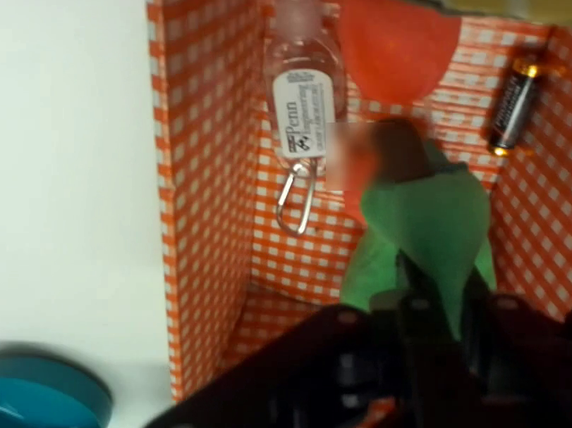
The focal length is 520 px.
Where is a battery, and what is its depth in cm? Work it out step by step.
Pixel: (520, 92)
Endpoints: (495, 155), (534, 56)
Size in pixels = √((534 - 495)² + (155 - 56)²) = 106 px
Actual size ≈ 4.9 cm
Depth = focal length × actual size / size in pixels = 520 × 4.9 / 106 = 24.0 cm
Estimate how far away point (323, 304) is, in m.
0.34
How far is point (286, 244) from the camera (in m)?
0.32
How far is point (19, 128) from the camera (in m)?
0.29
